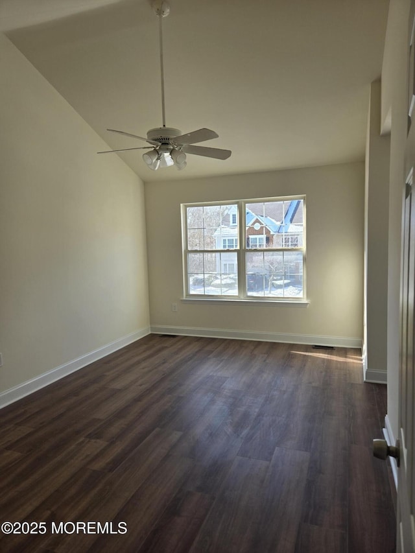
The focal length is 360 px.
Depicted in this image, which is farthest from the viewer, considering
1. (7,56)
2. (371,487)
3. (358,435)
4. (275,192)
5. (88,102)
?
(275,192)

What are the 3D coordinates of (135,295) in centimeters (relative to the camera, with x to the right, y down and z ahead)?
(-110, 30, 546)

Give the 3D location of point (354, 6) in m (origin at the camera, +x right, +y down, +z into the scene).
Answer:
(1.09, -2.00, 2.66)

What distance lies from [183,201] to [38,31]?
2839mm

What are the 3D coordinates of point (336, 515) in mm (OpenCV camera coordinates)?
(676, 1254, 1890)

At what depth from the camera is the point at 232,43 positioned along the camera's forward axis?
3.08m

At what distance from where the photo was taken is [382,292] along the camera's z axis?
347 centimetres

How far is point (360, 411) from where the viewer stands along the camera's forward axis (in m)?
3.00

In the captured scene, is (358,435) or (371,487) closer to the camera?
(371,487)

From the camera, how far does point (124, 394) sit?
3.49 metres

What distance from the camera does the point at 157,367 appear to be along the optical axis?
4.23 m

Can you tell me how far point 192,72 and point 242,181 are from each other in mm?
1961

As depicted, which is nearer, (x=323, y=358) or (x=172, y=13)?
(x=172, y=13)

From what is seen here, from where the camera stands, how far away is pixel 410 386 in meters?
0.73

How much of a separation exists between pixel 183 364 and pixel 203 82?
3.09 metres

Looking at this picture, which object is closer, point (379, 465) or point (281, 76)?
point (379, 465)

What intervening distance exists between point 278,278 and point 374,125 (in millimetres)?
2392

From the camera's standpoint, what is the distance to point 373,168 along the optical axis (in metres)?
3.38

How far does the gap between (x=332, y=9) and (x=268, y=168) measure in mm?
2330

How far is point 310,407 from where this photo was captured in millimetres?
3119

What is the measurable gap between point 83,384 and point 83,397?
1.05 feet

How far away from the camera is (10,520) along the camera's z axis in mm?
1901

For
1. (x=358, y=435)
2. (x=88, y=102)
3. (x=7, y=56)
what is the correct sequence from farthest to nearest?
(x=88, y=102) > (x=7, y=56) > (x=358, y=435)
